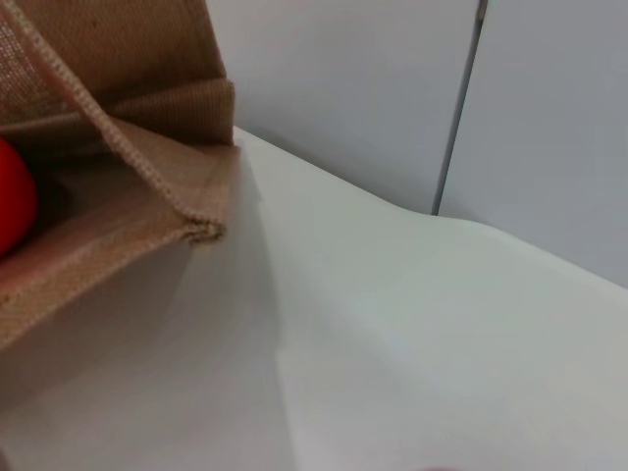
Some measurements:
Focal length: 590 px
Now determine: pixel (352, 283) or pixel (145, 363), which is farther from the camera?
Pixel (352, 283)
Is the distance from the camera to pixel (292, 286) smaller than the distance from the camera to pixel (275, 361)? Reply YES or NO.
NO
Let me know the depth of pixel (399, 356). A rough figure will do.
27 centimeters
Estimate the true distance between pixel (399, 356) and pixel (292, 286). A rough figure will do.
7 centimeters
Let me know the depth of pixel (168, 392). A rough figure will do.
24 centimeters
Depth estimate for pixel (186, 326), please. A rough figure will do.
28 centimeters
